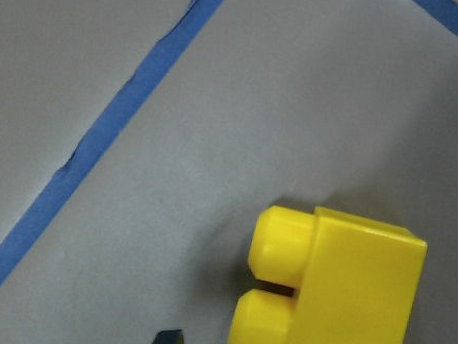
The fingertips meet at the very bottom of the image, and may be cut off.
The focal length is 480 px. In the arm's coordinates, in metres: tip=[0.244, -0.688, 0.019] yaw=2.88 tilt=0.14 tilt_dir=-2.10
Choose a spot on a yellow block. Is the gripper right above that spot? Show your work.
Yellow block: pixel (329, 339)
Spot straight below the gripper: (335, 336)
Gap right in the image ≈ -0.002 m
Gap up in the image ≈ -0.001 m
Image right, in the arm's axes = (cos(yaw), sin(yaw)) = (cos(2.88), sin(2.88)) = (-0.966, 0.259)
Image up, in the arm's axes = (-sin(yaw), cos(yaw)) = (-0.259, -0.966)
Move = gap right · image right + gap up · image up = -0.002 · (-0.966, 0.259) + (-0.001) · (-0.259, -0.966) = (0.002, 0.000) m
New position = tip + move = (0.244, -0.688) + (0.002, 0.000) = (0.246, -0.688) m
Length of the move = √(0.002² + 0.000²) = 0.002 m
Lined up (within 0.02 m)? 0.002 < 0.02, so yes
